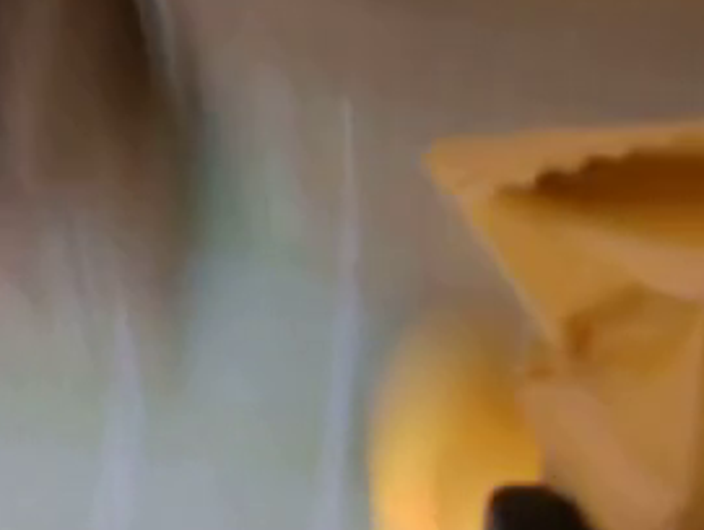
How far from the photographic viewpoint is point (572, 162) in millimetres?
106

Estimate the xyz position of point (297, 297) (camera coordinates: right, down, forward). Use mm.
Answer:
(-12, 7, 360)

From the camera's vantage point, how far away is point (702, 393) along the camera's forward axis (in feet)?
0.330

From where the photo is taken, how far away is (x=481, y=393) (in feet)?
1.132

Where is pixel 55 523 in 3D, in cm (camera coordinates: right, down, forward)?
(-6.7, 5.8, 35.5)

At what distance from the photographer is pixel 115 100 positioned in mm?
279

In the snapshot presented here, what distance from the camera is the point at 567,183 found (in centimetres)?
10.6

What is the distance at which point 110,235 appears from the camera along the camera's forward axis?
30.6 centimetres

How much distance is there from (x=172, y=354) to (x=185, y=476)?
0.028 m

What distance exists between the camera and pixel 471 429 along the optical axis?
34.1 centimetres

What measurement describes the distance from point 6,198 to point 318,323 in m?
0.091

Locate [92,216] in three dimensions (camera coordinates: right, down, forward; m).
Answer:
(-0.049, -0.009, 0.294)

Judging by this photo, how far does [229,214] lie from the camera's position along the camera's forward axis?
1.191ft

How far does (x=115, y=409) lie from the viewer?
0.358 meters
